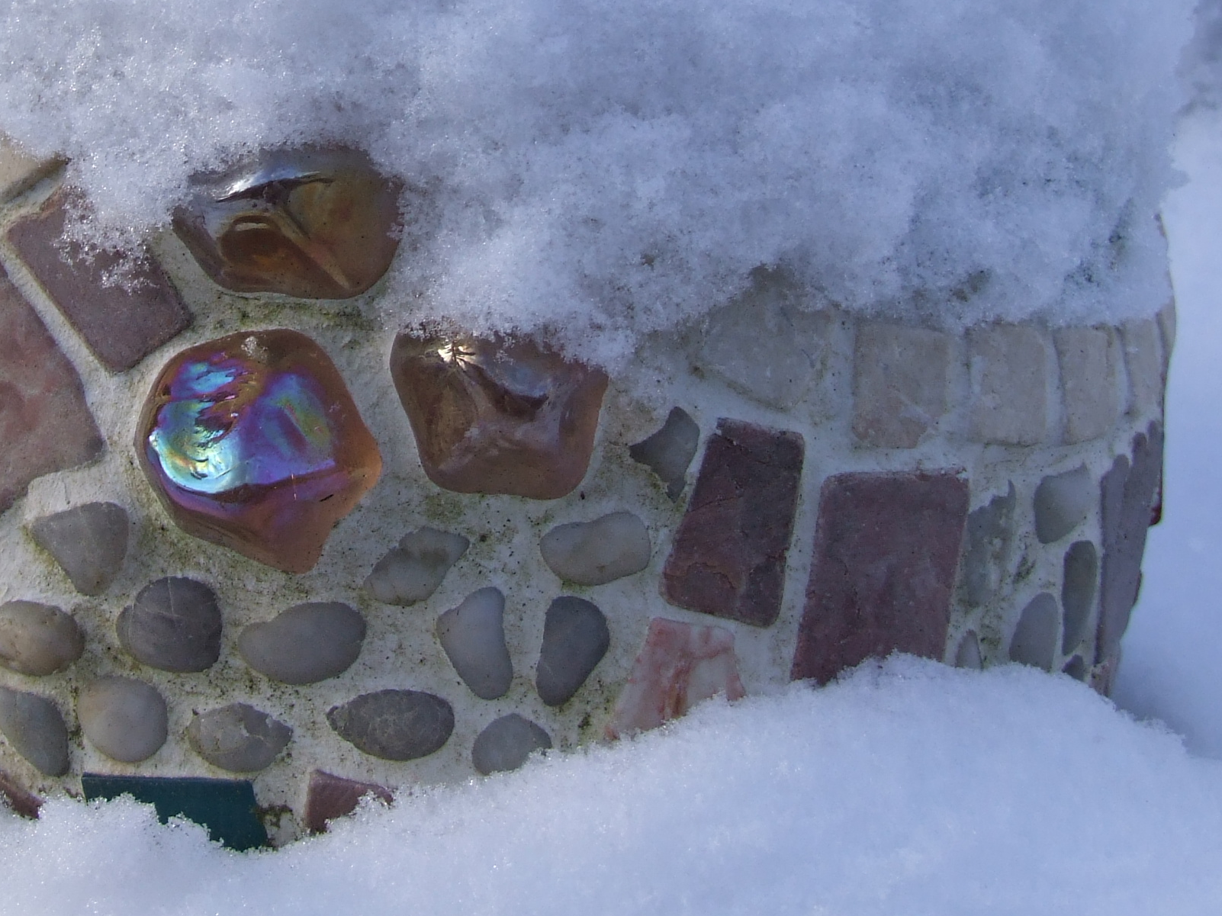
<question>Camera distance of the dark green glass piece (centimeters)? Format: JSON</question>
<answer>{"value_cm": 35.9}</answer>
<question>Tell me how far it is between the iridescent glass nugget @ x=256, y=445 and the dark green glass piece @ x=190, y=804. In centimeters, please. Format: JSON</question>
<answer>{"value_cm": 5.4}</answer>
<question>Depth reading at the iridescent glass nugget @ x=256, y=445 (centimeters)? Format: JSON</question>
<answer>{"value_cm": 34.0}</answer>
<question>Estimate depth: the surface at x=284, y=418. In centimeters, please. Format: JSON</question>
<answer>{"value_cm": 34.0}</answer>
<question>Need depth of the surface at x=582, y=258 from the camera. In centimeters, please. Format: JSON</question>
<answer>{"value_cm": 33.9}</answer>
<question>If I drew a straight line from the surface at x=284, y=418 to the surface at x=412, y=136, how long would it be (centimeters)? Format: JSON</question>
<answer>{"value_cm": 3.9}</answer>
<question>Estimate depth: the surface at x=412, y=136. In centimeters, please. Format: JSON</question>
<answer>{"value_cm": 33.9}</answer>
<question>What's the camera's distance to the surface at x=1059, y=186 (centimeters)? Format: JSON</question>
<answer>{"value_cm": 36.9}</answer>
